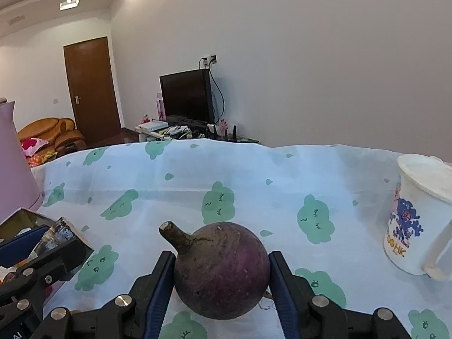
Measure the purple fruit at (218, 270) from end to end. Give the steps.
True size ≈ 4.4 cm
Endpoints: (174, 270), (269, 271)
Apparent size = √((269 - 174)² + (271 - 270)²) = 95 px
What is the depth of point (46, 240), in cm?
12.2
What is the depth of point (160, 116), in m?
2.396
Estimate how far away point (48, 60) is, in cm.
259.1
